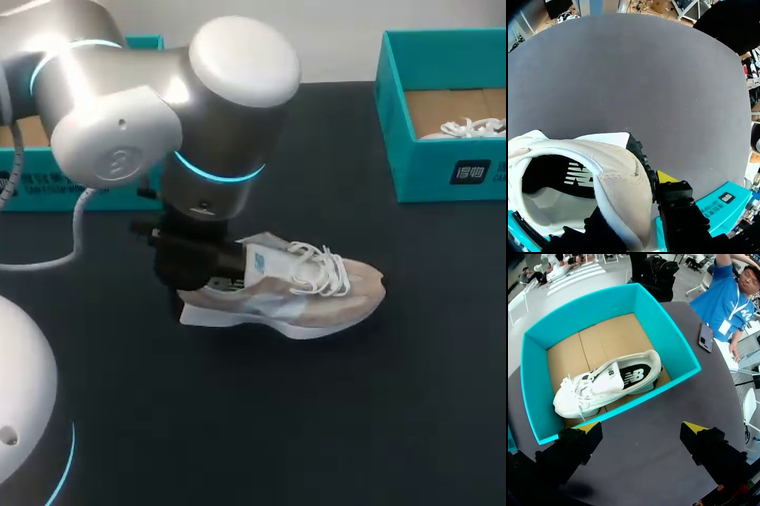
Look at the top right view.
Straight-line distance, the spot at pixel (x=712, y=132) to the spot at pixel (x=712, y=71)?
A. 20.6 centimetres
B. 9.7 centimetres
A
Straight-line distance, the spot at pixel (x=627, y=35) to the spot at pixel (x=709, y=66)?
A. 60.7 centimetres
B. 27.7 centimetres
B
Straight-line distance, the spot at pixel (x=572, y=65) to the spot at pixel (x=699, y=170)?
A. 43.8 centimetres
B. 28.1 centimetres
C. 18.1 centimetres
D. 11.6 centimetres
A
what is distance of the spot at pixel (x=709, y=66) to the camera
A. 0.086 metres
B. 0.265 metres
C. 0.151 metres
B
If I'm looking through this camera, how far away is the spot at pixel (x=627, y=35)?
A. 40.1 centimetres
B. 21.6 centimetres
B
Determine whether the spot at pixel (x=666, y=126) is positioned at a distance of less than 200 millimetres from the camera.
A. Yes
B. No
B
